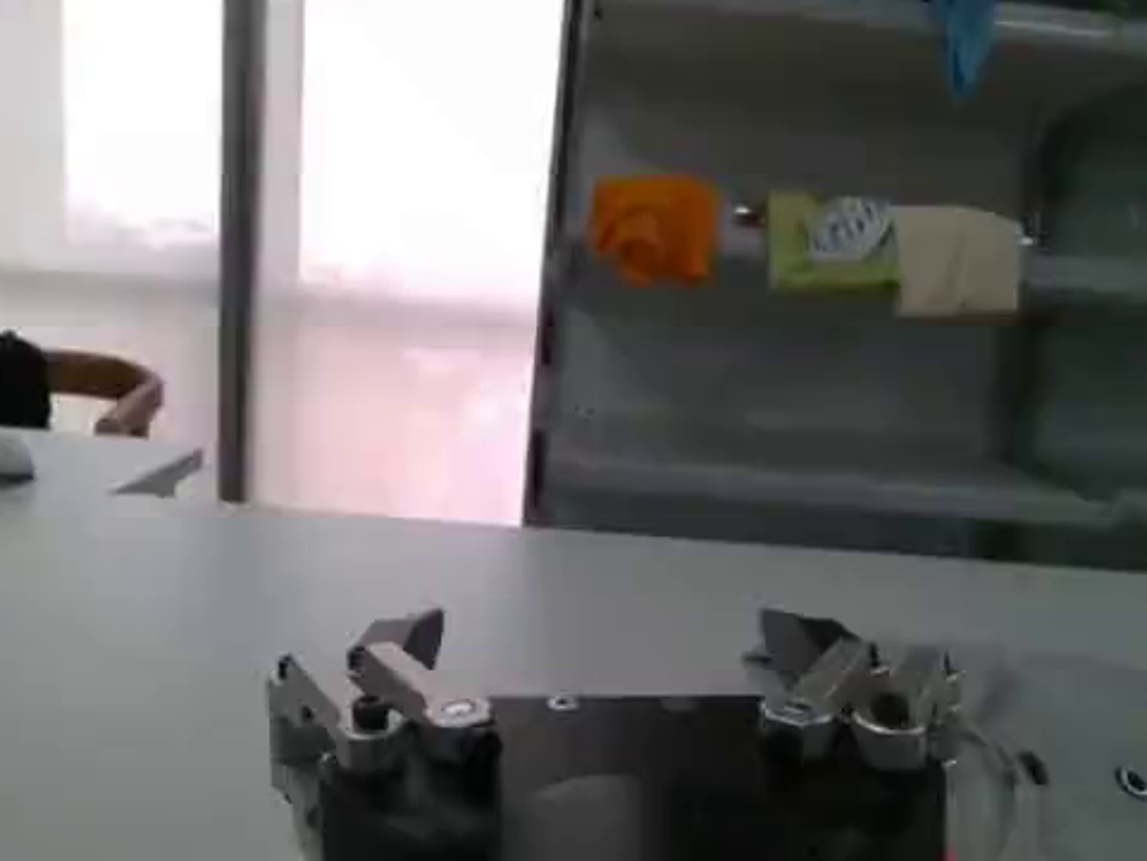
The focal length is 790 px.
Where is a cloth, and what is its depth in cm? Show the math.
Position in the image: (654, 225)
Endpoints: (590, 228), (718, 228)
Apparent size = 718 − 590 = 128 px
Physical size ≈ 18.6 cm
Distance from the camera = focal length × physical size ÷ apparent size = 790 × 18.6 ÷ 128 = 114.8 cm
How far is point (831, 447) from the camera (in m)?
1.432
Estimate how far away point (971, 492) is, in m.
1.212
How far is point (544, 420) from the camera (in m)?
1.081
